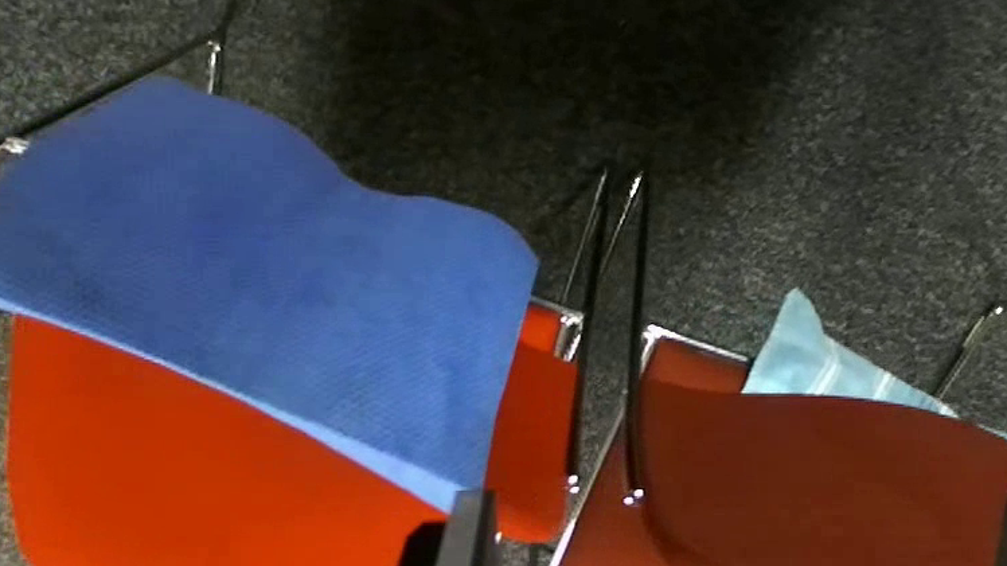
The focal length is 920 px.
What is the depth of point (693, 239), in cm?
113.0
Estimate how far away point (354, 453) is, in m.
0.41
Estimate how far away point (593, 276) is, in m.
1.14
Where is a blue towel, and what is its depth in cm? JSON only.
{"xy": [176, 234], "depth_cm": 41.9}
